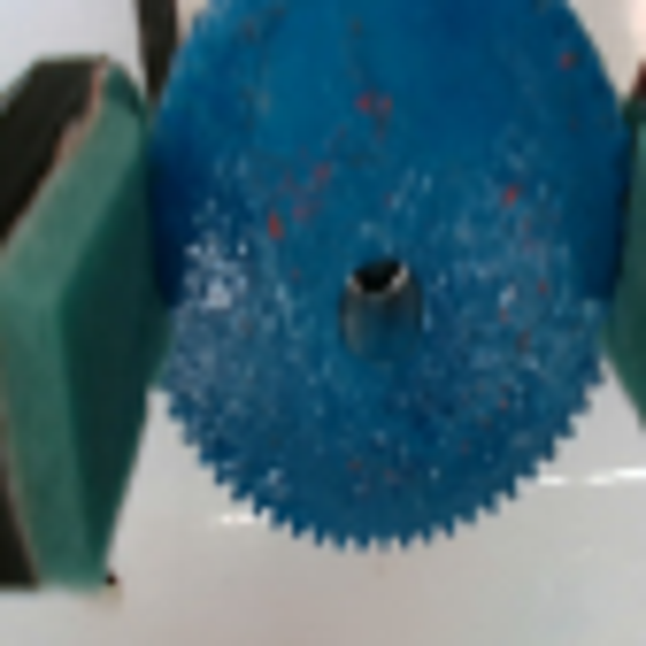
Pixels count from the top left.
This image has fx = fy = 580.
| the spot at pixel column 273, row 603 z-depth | 33.8 centimetres. |
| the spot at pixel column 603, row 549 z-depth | 32.9 centimetres. |
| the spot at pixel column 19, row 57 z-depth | 26.2 centimetres. |
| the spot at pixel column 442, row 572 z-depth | 33.1 centimetres. |
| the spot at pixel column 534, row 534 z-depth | 32.2 centimetres. |
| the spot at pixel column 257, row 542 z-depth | 32.5 centimetres. |
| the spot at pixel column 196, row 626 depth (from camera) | 34.7 centimetres. |
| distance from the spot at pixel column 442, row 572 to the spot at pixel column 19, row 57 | 37.7 centimetres. |
